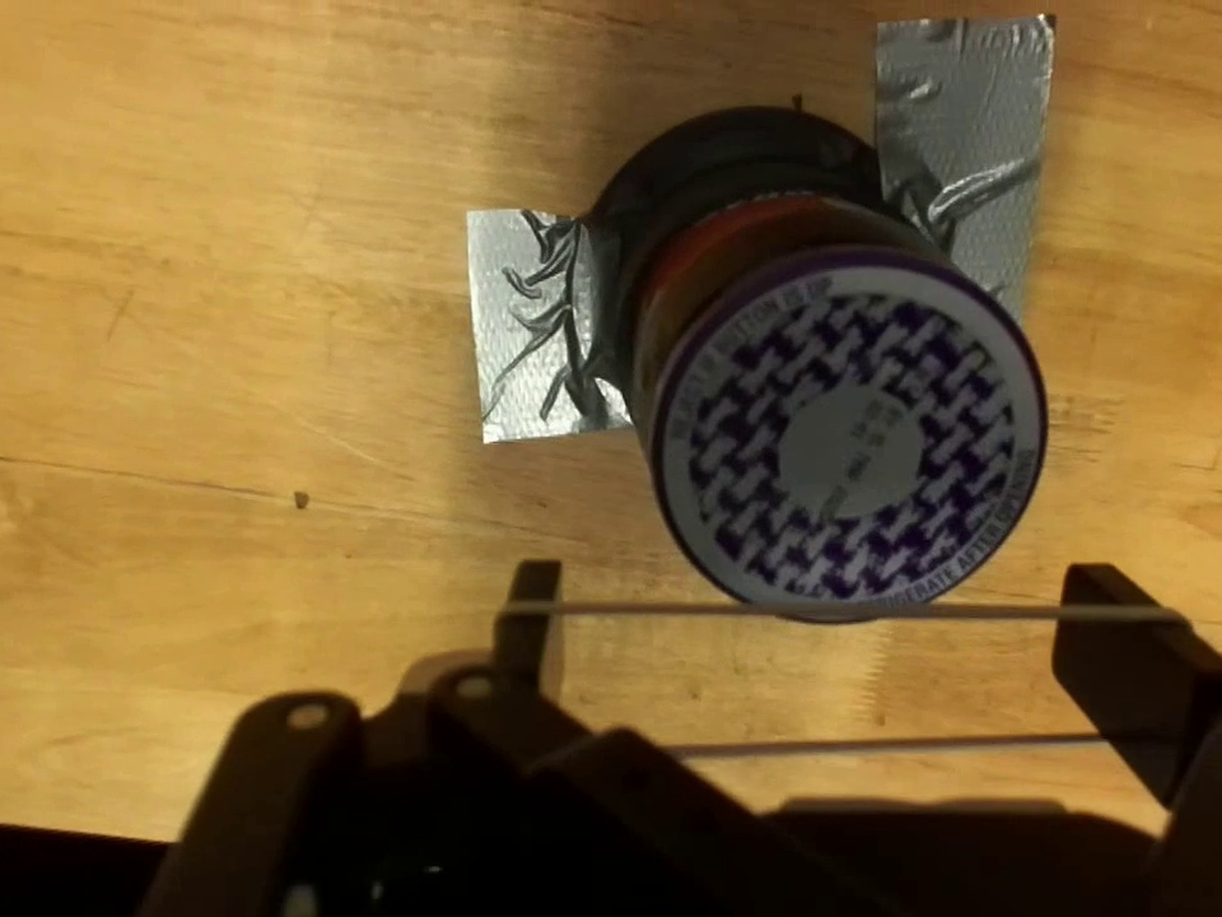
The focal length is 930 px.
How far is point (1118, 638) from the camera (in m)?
0.140
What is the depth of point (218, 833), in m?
0.089
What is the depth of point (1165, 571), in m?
0.319
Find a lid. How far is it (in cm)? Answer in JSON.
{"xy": [850, 422], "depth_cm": 15.6}
